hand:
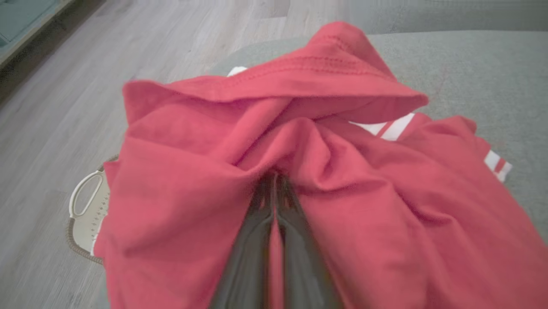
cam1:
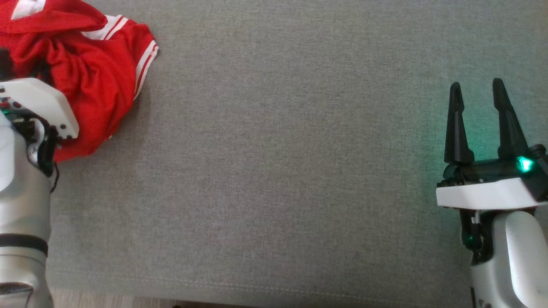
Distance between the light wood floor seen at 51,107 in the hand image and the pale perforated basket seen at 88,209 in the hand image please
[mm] approx. 898 mm
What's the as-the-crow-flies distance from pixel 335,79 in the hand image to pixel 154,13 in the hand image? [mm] approx. 1632 mm
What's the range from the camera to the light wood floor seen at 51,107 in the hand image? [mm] approx. 967 mm
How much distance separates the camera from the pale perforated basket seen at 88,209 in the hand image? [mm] approx. 481 mm
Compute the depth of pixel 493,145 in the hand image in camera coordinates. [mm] approx. 132 mm
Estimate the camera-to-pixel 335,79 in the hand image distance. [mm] approx. 83 mm
